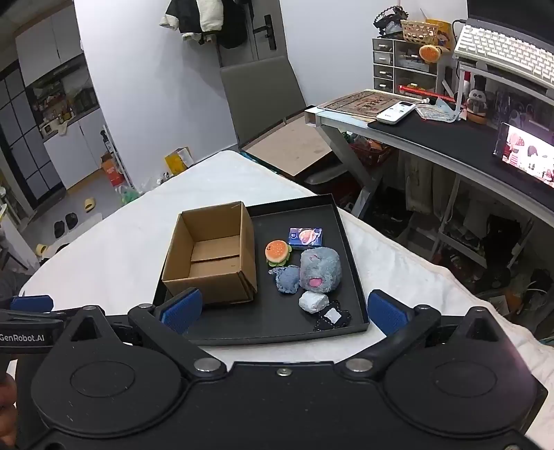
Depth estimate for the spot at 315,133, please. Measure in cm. 95.0 cm.
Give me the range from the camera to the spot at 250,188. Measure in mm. 760 mm.
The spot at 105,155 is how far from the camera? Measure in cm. 190.4 cm.
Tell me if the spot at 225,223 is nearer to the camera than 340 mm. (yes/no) No.
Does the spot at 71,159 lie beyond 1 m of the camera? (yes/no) Yes.
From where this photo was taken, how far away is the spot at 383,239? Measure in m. 0.533 m.
